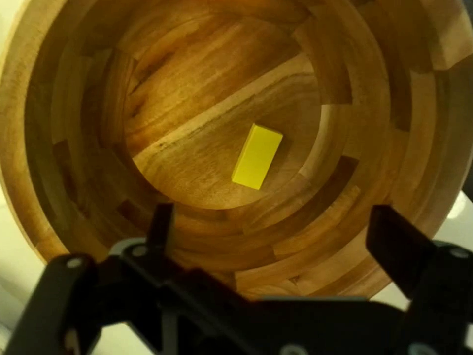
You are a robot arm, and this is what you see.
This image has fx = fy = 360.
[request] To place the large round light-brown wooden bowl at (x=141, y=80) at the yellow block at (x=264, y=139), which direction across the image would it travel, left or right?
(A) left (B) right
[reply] (B) right
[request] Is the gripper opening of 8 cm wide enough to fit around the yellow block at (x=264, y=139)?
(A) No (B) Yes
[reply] (B) Yes
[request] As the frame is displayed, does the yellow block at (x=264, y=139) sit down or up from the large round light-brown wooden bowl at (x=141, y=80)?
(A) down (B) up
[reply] (A) down
